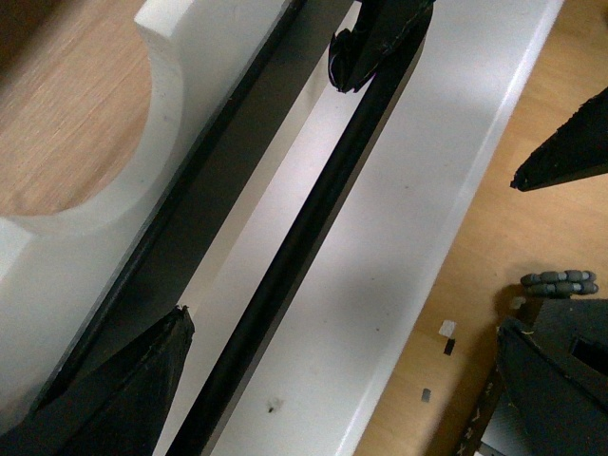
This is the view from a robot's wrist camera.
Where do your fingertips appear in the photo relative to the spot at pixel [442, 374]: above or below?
In the photo, the fingertips are above the spot at pixel [442, 374].
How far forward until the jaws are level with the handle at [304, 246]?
For the fingertips to be even with the handle at [304, 246], the arm must advance 9 mm.
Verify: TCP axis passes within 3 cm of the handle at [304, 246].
yes
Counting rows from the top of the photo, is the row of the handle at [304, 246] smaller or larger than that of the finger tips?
The row number is smaller for the handle at [304, 246].
